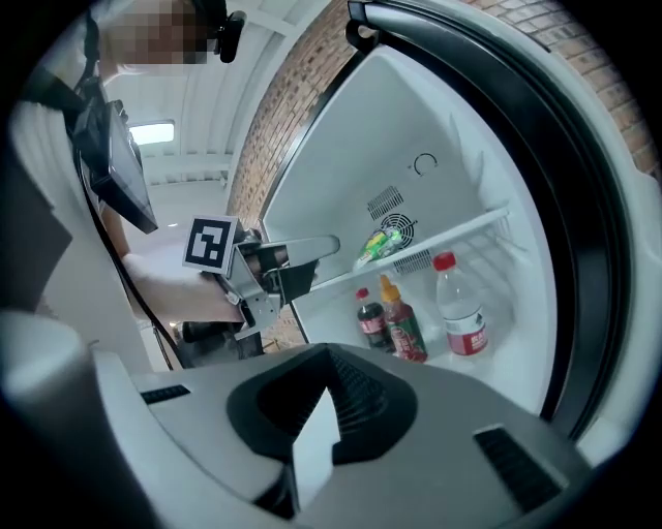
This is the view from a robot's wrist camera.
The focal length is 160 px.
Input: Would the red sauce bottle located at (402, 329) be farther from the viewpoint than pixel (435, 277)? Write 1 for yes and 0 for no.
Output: 0
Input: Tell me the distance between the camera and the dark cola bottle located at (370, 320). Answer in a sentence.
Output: The z-distance from the camera to the dark cola bottle located at (370, 320) is 30.8 centimeters.
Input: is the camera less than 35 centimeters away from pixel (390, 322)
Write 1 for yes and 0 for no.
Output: 1
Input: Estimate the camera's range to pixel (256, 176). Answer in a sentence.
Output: In this image, the depth of pixel (256, 176) is roughly 105.6 centimeters.
